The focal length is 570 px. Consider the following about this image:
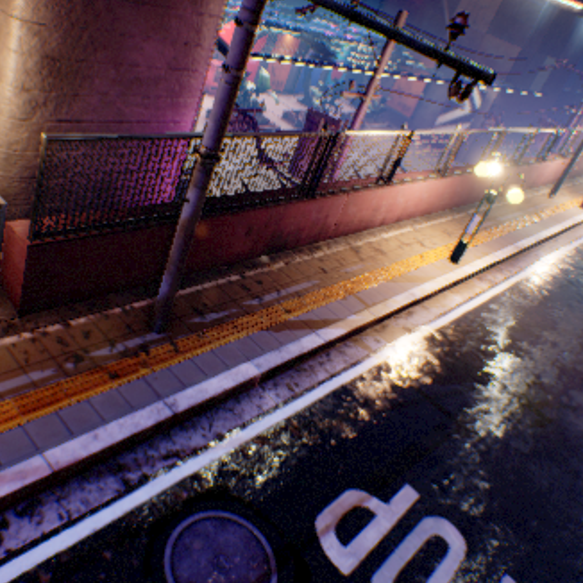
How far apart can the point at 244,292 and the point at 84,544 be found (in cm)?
430

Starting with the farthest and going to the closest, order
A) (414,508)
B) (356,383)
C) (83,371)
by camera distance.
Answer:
(356,383) → (414,508) → (83,371)

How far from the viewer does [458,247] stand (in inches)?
471

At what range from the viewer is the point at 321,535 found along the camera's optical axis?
229 inches

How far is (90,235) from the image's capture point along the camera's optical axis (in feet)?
21.1

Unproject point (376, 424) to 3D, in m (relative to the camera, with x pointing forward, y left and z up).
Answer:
(7.46, -1.07, -1.69)

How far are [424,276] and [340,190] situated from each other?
8.28 feet

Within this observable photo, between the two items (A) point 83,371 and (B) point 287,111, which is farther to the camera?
(B) point 287,111

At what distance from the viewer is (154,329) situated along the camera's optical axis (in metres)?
7.01

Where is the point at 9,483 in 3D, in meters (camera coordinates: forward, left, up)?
(4.84, 2.39, -1.62)

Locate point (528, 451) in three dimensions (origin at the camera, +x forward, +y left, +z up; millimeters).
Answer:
(8151, -3268, -2201)

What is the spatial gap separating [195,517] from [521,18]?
44.7 meters

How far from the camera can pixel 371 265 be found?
35.1 ft

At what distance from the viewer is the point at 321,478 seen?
21.0ft

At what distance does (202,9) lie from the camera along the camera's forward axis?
302 inches

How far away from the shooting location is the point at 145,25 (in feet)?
23.6

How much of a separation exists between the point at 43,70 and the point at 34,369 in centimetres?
349

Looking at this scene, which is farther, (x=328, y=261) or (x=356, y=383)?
(x=328, y=261)

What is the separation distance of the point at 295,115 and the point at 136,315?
3334cm

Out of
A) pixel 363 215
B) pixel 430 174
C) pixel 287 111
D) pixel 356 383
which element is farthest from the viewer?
pixel 287 111

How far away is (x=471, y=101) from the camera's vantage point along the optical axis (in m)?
43.2

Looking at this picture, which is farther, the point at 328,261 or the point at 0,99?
the point at 328,261

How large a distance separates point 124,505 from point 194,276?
145 inches
